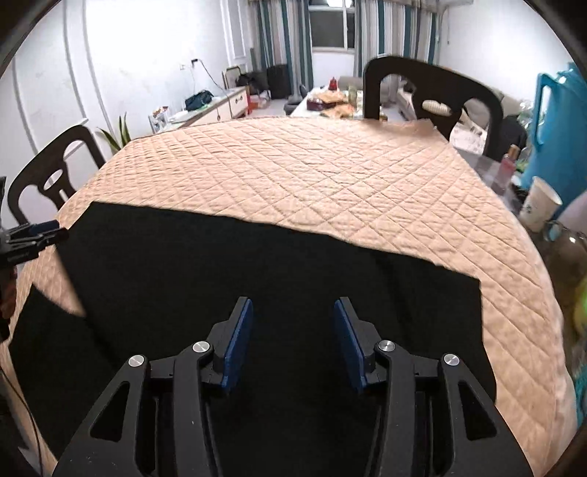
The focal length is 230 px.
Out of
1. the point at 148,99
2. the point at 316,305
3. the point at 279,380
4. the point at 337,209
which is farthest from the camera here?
the point at 148,99

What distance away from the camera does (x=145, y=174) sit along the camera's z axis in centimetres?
35.6

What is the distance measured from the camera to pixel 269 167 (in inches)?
12.30

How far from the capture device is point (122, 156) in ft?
1.514

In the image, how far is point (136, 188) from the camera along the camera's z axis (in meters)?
0.324

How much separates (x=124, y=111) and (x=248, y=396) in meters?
2.088

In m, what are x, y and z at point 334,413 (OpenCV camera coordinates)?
(0.029, 0.113, 0.119)

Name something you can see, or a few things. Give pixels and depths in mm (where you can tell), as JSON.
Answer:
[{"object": "paper cup", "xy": [539, 206]}, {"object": "pants", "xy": [257, 279], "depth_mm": 194}, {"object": "blue thermos", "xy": [558, 125]}, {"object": "tablecloth", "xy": [312, 165], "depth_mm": 310}]

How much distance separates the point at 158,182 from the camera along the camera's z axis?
1.065 ft

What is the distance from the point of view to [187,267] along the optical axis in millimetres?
205

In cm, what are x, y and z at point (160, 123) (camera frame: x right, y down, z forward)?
(-110.6, -103.0, 145.2)

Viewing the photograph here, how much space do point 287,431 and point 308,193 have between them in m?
0.243

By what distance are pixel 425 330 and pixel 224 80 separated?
3514 millimetres

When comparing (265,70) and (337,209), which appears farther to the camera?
(265,70)

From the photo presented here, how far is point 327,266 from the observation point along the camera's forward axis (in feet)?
0.649

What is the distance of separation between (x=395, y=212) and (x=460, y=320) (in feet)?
0.457

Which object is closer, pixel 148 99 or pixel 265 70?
pixel 148 99

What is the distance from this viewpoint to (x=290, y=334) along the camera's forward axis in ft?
0.526
